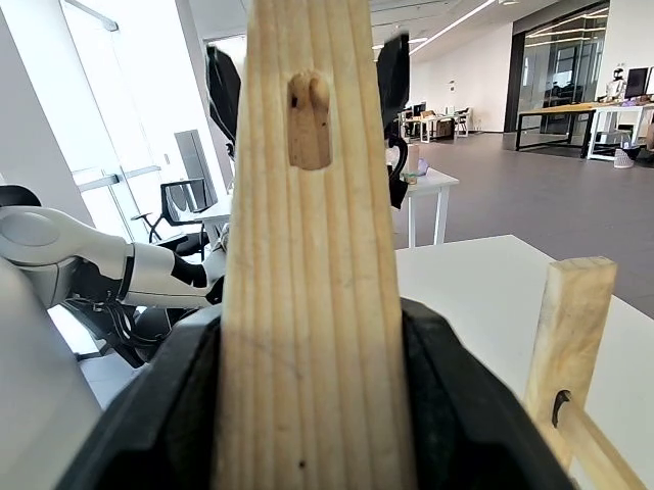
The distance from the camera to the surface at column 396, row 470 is 6.7 cm.
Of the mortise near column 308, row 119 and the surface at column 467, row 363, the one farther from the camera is the mortise near column 308, row 119.
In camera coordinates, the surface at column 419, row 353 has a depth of 7.0 cm.
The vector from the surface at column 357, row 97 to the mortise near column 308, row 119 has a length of 1.6 cm.
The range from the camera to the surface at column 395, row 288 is 7.7 cm.
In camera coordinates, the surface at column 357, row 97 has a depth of 9.0 cm.
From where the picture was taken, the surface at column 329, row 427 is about 7.0 cm away.
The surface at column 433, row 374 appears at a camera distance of 6.3 cm.
